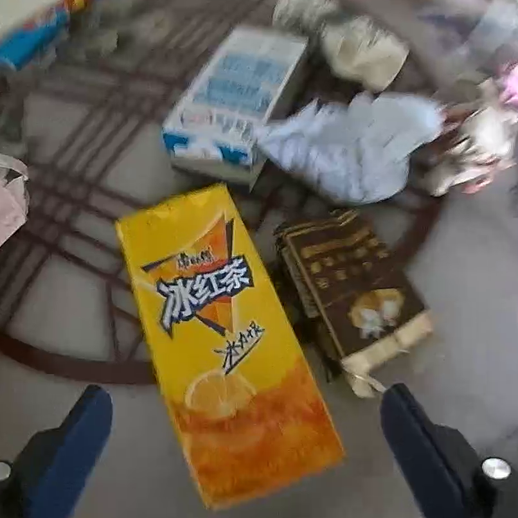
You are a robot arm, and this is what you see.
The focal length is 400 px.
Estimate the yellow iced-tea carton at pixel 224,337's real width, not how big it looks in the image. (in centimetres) 5.7 cm
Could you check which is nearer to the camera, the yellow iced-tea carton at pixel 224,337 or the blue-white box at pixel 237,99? the yellow iced-tea carton
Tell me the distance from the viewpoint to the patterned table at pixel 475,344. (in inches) 7.3 in
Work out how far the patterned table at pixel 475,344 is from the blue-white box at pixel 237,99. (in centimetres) 18.5 cm
